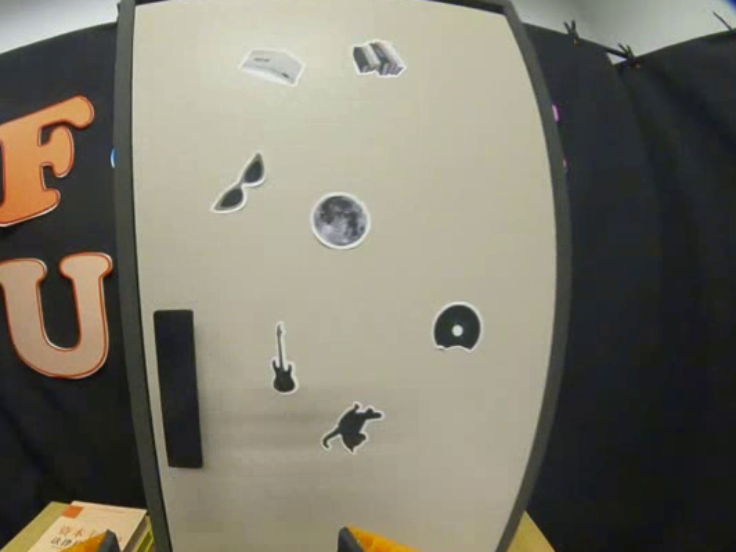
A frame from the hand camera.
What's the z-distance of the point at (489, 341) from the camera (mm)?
353 millimeters

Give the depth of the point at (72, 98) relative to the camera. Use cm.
78.5 centimeters

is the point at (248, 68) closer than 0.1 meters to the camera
no

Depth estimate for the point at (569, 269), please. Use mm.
364 millimeters

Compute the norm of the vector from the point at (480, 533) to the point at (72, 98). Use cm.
113.5 centimeters

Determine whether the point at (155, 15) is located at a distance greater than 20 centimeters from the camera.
yes

